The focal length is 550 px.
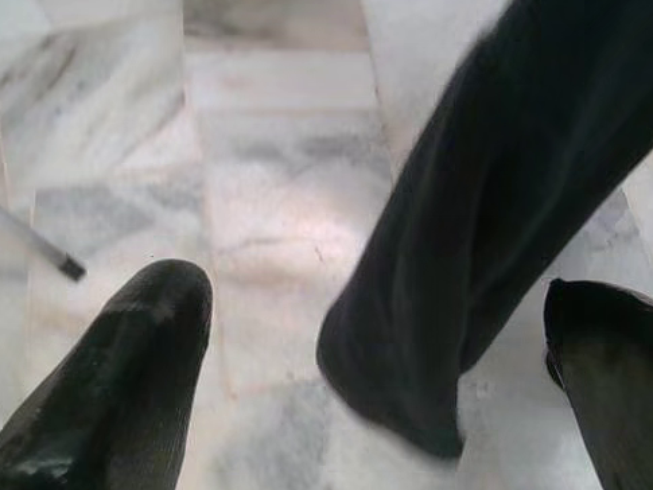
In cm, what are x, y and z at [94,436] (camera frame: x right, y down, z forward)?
(-2.4, 2.0, 5.8)

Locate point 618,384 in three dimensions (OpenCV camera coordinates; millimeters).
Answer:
(42, 20, 78)

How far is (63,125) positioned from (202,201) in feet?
0.936

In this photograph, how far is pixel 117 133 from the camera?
0.883 meters

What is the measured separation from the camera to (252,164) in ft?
2.770

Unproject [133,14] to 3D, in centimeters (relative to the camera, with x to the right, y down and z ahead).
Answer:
(-34.0, -40.9, 96.5)

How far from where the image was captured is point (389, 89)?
87.5 cm

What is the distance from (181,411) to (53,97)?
0.978 m

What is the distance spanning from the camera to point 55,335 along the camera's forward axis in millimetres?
770

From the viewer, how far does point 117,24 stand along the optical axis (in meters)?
0.960

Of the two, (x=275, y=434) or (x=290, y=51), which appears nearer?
(x=275, y=434)

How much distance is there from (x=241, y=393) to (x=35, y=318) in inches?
12.74

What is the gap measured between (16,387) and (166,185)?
0.348 metres

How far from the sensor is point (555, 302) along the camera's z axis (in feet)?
0.314

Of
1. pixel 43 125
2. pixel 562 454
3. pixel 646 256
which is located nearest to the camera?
pixel 562 454

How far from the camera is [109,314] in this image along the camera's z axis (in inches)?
2.97

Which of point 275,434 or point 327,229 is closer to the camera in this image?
point 275,434

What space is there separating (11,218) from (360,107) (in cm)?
52.5

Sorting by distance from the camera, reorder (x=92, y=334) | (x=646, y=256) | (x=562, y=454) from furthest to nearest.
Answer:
(x=646, y=256) > (x=562, y=454) > (x=92, y=334)

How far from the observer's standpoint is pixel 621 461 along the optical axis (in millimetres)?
78

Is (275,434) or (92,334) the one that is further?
(275,434)

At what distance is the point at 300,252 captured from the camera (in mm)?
786
